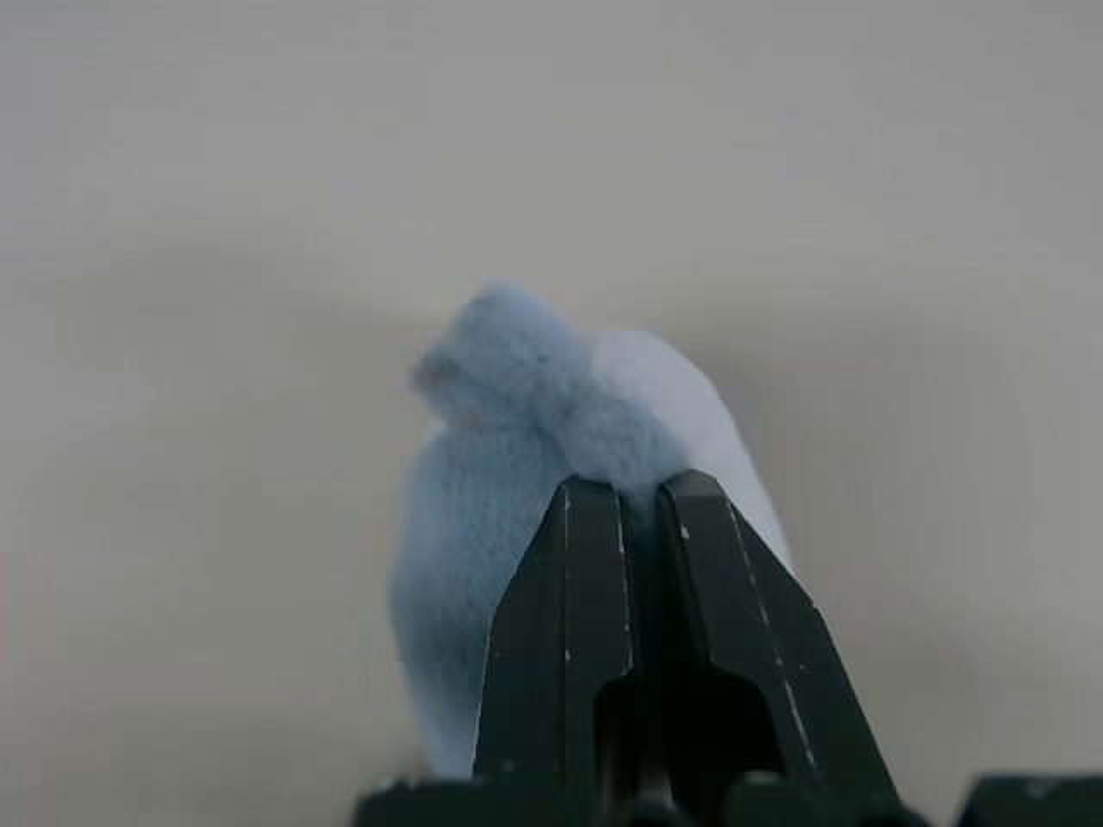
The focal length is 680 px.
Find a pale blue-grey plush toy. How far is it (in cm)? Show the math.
Position in the image: (538, 400)
Edges: (391, 587), (705, 381)
Span in pixels = sqrt((705 - 391)^2 + (587 - 381)^2) = 376 px
Real span: about 5.6 cm
Depth = focal length * real span / span in pixels = 680 * 5.6 / 376 = 10.1 cm
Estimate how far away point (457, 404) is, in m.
0.098
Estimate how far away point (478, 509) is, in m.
0.095
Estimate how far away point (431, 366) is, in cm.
10.0
